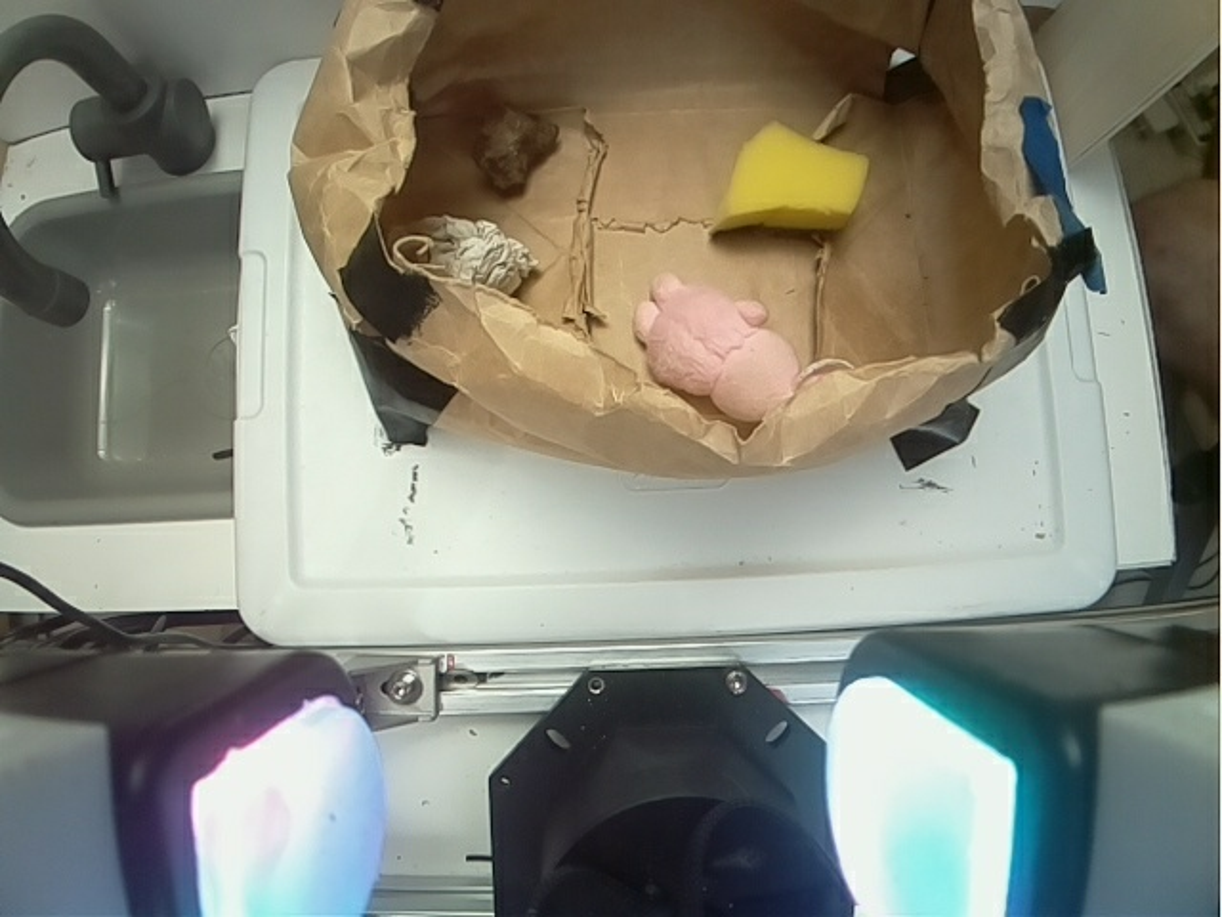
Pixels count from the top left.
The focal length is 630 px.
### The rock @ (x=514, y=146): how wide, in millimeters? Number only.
30

